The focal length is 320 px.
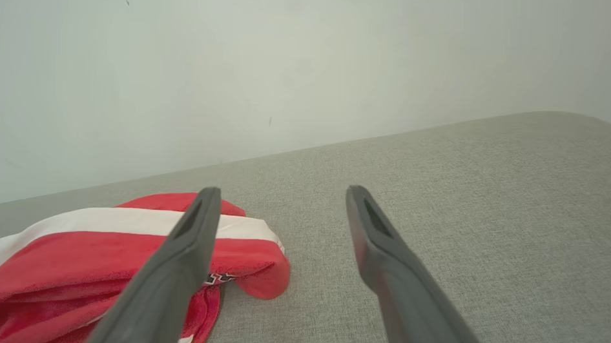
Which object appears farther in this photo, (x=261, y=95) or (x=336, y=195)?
(x=261, y=95)

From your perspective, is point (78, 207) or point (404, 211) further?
point (78, 207)

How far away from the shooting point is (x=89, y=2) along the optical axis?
1.573ft

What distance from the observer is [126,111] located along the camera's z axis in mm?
566

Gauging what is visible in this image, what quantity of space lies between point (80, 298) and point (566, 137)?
0.46 m

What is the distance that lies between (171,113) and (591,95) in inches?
29.36

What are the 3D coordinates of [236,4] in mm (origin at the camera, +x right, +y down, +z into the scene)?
(-108, -262, 484)

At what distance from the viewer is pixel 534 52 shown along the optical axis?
0.52 meters

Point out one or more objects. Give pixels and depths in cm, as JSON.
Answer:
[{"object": "garment", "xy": [75, 266], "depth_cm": 17.1}]

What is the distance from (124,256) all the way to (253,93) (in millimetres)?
417

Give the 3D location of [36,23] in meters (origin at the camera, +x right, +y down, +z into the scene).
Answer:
(-0.450, -0.248, 0.493)

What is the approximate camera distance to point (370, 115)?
0.57 meters

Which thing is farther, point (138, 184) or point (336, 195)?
point (138, 184)

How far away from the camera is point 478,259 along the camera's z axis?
0.722 feet

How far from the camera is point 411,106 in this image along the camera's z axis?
56.4 centimetres

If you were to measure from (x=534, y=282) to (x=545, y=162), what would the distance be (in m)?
0.16

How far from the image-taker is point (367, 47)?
516mm

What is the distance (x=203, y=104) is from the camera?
0.56m
